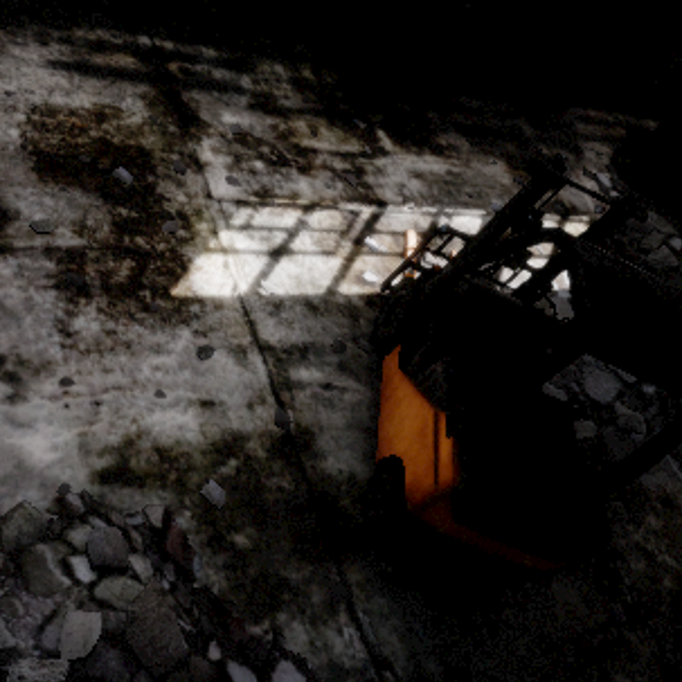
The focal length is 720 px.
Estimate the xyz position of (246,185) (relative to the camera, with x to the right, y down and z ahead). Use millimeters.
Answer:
(-1022, -1640, 7431)

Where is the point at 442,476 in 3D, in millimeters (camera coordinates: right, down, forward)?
(644, 910, 5185)

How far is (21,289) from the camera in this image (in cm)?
538

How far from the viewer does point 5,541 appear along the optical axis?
14.4 feet

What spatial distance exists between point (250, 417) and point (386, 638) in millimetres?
1895

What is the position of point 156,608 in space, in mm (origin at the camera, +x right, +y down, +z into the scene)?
(-1136, 1614, 4319)

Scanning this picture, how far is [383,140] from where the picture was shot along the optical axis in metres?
9.21

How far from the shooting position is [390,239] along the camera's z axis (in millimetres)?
8154

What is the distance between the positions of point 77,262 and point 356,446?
9.36ft

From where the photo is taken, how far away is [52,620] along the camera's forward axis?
4.02 meters

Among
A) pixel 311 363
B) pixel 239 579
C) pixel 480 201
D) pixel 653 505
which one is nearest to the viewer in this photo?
pixel 239 579

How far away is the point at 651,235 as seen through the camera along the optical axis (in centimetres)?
1087

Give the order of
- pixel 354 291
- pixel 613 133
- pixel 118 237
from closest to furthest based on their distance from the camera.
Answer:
pixel 118 237 → pixel 354 291 → pixel 613 133

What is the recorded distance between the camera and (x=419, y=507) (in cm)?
529

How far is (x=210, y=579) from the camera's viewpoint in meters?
5.01

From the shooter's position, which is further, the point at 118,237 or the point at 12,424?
the point at 118,237

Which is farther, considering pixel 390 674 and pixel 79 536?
pixel 390 674

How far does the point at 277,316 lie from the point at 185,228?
47.8 inches

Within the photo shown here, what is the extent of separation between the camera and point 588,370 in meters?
8.64

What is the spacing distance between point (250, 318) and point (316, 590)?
2373mm

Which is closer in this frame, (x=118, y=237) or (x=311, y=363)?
(x=118, y=237)

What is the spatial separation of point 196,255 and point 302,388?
1571 millimetres

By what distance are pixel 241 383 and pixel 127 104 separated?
336 cm
